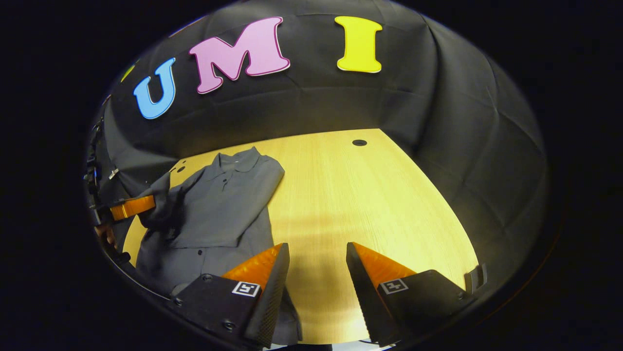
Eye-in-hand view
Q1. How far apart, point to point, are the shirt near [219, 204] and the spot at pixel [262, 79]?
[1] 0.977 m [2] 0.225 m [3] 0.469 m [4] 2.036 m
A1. 3

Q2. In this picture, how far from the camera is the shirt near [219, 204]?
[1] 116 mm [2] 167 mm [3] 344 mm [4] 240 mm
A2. 3

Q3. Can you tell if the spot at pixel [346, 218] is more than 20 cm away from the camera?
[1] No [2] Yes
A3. 2

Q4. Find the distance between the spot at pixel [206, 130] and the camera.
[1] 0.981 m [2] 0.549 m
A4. 2

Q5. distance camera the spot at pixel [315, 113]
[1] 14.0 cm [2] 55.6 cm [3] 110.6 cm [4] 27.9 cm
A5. 2

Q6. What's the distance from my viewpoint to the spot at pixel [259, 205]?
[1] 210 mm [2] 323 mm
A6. 2

